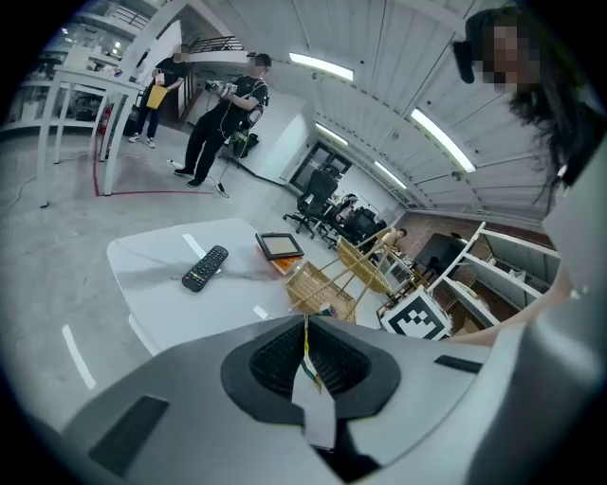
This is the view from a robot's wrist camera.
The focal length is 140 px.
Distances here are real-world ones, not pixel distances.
Query: how far is it point column 364, row 196 to point column 422, row 332
Round it. Reply in plain English.
Result: About 5.1 meters apart.
Query: how far is it point column 288, row 215 to point column 349, row 148
Round it. Reply in plain English.
Result: About 3.6 meters apart.
Query: how far is it point column 273, row 152 to point column 392, row 151
Round it. Reply in plain English.
Result: About 3.3 meters apart.
Query: Looking at this photo, is point column 427, row 275 farther from the camera than point column 422, row 332? Return a boolean.
Result: True
Query: distance from camera to point column 273, row 152? Round it. Reply in plain English.
Result: It's roughly 3.7 meters from the lens.
Query: Point column 392, row 151 — depth? Round it. Reply in plain English.
Result: I'd say 3.0 meters.
Query: How far away does point column 349, row 148 sit from the point where this was shot? Round it. Reply in plain English.
Result: Point column 349, row 148 sits about 4.1 meters away.
Query: Point column 364, row 196 — depth? Round it. Reply in plain English.
Result: It's 4.6 meters away.
